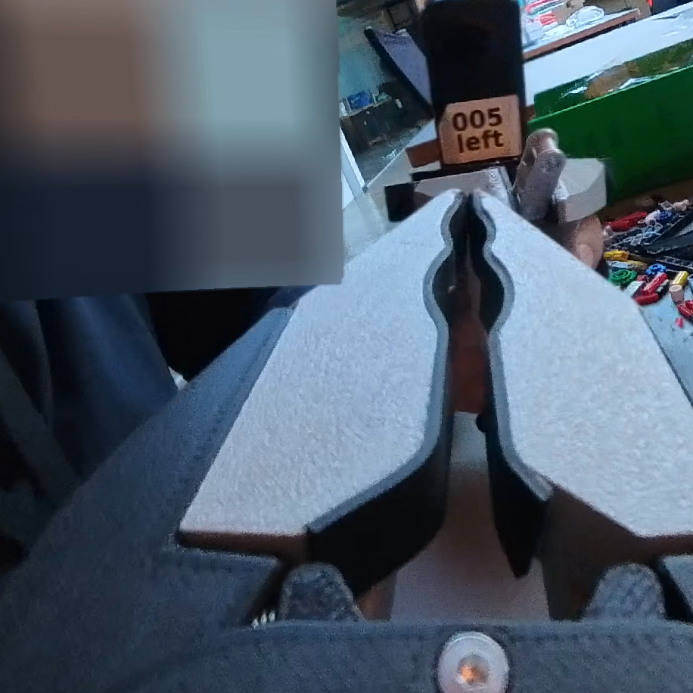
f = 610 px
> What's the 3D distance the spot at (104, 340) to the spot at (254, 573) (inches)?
Roughly 11.8 in.
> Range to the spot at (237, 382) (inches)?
Roughly 3.5 in.
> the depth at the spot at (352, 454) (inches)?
Roughly 3.0 in.
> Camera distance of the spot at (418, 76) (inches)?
Roughly 54.5 in.
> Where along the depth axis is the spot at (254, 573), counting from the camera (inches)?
Roughly 2.7 in.
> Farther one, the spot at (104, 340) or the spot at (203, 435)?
The spot at (104, 340).
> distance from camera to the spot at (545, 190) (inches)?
Roughly 5.4 in.
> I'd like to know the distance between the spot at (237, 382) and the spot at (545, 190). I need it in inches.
Roughly 3.5 in.
